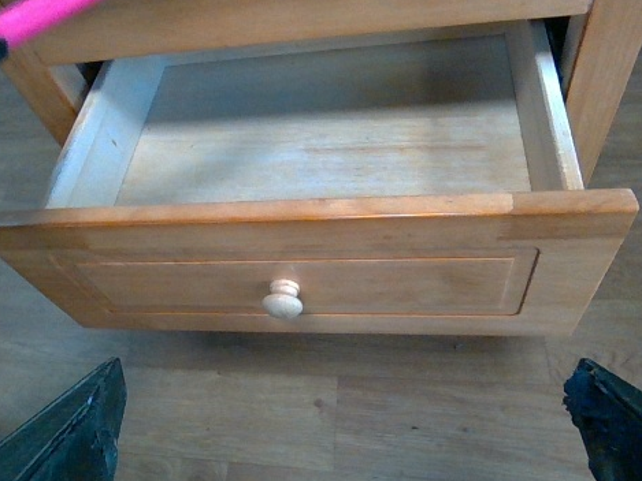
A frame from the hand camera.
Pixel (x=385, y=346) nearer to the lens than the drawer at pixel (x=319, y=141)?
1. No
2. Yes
1
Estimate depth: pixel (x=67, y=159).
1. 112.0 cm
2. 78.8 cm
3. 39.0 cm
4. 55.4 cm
3
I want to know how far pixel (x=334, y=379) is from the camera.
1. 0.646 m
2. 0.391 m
1
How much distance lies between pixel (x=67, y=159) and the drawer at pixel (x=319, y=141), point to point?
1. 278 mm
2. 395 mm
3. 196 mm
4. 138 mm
3
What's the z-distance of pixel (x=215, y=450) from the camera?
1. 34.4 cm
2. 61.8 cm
2
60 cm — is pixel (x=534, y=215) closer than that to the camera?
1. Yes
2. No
1
